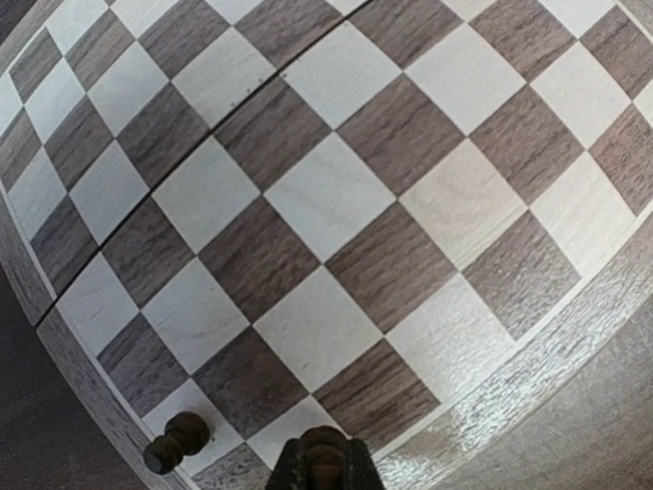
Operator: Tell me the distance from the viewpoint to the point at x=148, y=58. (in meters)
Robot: Approximately 0.139 meters.
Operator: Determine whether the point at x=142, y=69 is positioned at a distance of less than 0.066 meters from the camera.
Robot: no
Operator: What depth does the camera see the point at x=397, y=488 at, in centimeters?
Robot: Somewhere near 12.3 centimeters.
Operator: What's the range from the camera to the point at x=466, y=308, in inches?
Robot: Estimated at 4.8 inches.
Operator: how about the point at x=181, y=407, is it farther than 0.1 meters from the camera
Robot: yes
